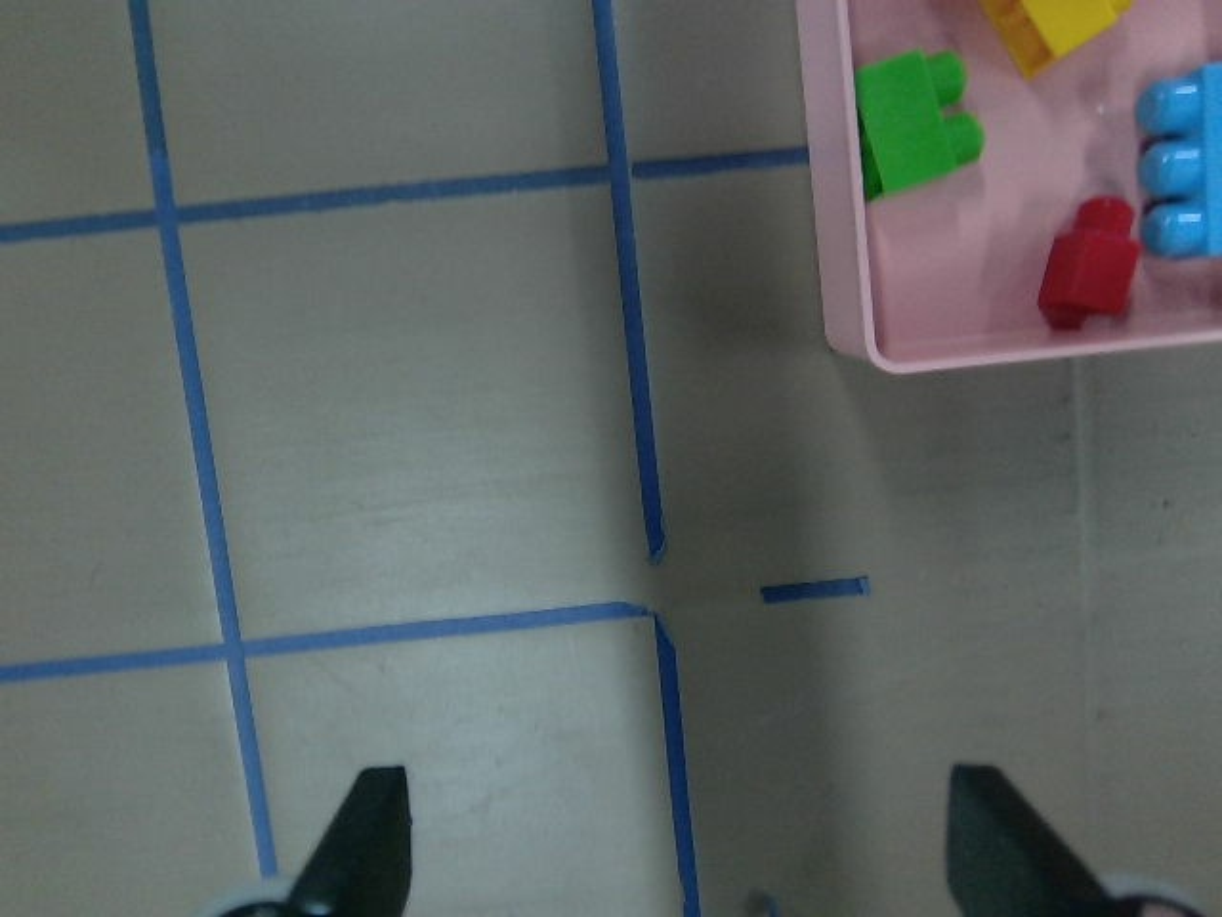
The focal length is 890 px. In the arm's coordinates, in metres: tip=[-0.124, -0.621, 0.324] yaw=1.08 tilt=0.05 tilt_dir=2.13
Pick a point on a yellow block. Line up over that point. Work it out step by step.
Yellow block: at (1041, 29)
Going straight down, the gripper lands at: (627, 527)
Offset right in the picture ≈ 0.205 m
Offset up in the picture ≈ 0.247 m
Picture right, in the arm's axes = (cos(yaw), sin(yaw)) = (cos(1.08), sin(1.08)) = (0.471, 0.882)
Picture up, in the arm's axes = (-sin(yaw), cos(yaw)) = (-0.882, 0.471)
Move = offset right * picture right + offset up * picture up = 0.205 * (0.471, 0.882) + 0.247 * (-0.882, 0.471) = (-0.121, 0.297) m
Goal = tip + move = (-0.124, -0.621) + (-0.121, 0.297) = (-0.245, -0.324) m
Length of the move = sqrt((-0.121)^2 + 0.297^2) = 0.321 m
Already lined up (within 0.02 m)? 0.321 >= 0.02, so no
